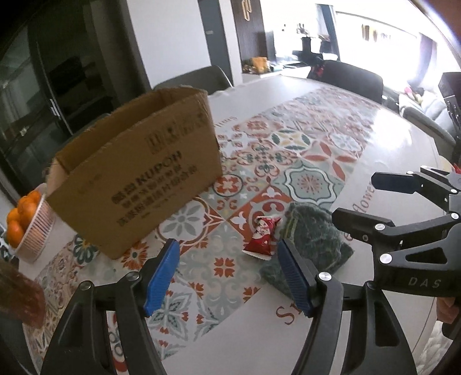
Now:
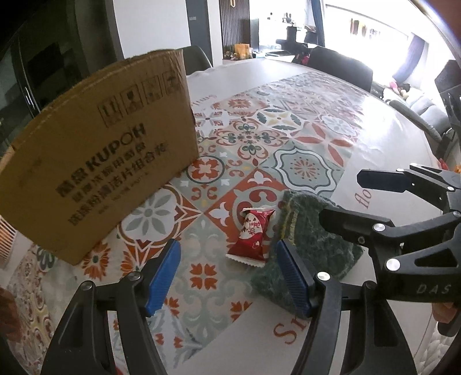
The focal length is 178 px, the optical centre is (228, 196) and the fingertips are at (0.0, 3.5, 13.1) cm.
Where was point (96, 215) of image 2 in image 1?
[139, 219]
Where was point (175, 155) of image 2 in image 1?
[204, 174]
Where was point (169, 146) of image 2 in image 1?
[199, 167]
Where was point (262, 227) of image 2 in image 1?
[270, 230]
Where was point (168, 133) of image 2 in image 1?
[198, 158]
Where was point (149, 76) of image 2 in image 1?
[183, 114]
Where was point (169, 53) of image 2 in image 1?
[197, 96]
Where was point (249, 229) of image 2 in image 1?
[260, 231]
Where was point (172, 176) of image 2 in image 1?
[201, 190]
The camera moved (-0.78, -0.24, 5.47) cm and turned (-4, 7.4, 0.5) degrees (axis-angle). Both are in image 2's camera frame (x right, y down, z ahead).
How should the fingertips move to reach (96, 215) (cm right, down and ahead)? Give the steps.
Match in image 1: (139, 219)
Lens distortion: too large to triangulate
Estimated depth ~ 15.0 cm
Right of the camera ~ -14.2 cm
Down from the camera ~ 2.1 cm
Offset = (right, down, depth) - fingertips = (-14.2, 2.1, 15.0) - (0.0, 3.5, 13.1) = (-14.2, -1.4, 1.9) cm
Between the fingers? no
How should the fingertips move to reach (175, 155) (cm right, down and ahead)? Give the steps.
Match in image 1: (204, 174)
Lens distortion: small
Corrected for the turn = (204, 174) rotated by (4, -7.4, -0.5) degrees = (179, 161)
Disparity in y = 161 - 155 = 6 px, too small to triangulate
Estimated depth ~ 20.2 cm
Right of the camera ~ -6.3 cm
Down from the camera ~ -4.9 cm
Offset = (right, down, depth) - fingertips = (-6.3, -4.9, 20.2) - (0.0, 3.5, 13.1) = (-6.3, -8.4, 7.1) cm
Between the fingers? no
